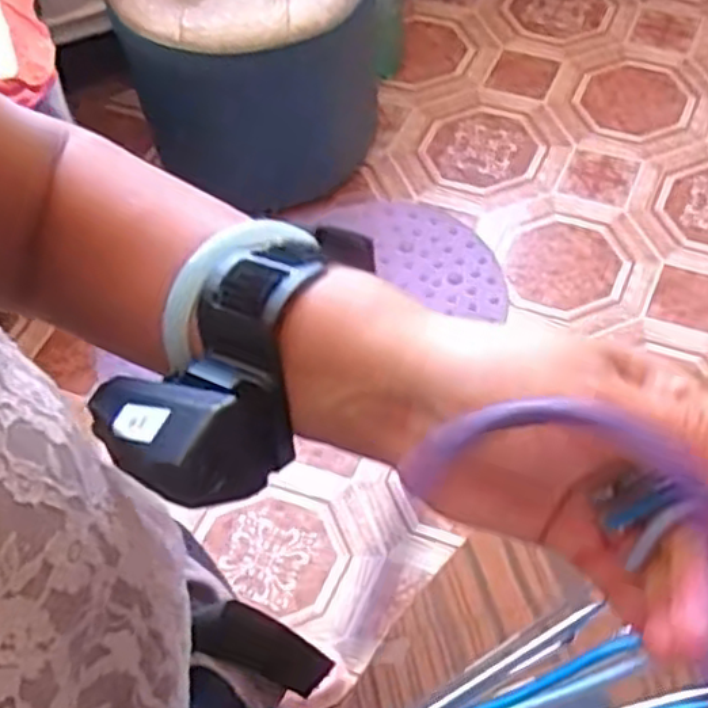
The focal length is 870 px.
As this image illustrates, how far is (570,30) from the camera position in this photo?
6.218ft

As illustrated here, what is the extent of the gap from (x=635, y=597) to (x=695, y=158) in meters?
1.604

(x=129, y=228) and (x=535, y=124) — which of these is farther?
(x=535, y=124)

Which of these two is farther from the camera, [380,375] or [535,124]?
[535,124]

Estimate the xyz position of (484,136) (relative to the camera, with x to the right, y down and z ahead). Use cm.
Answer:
(26.4, -42.8, 174.0)

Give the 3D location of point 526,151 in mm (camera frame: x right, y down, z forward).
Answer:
(345, -396, 1720)

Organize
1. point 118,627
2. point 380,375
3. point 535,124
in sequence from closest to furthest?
point 380,375
point 118,627
point 535,124

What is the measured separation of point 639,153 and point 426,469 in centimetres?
158.9

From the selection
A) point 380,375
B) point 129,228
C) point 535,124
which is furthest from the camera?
point 535,124

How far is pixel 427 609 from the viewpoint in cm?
53.3

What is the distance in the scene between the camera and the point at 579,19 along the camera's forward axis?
191.0 centimetres

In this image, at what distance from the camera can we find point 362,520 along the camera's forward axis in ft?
4.374

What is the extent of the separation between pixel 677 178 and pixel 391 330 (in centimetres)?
158.2

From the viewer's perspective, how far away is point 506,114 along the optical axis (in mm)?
1765

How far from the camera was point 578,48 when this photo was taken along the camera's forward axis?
186.1 centimetres

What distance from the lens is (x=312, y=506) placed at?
135.6 centimetres

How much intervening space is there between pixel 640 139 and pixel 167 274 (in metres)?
1.572

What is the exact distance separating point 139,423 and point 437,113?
1.595m

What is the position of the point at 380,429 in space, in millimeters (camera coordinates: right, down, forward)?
(9, 23, 260)

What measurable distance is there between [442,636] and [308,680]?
0.368 feet

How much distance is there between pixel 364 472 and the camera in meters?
1.374

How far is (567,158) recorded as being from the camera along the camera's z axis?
5.632 feet

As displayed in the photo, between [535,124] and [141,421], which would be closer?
[141,421]
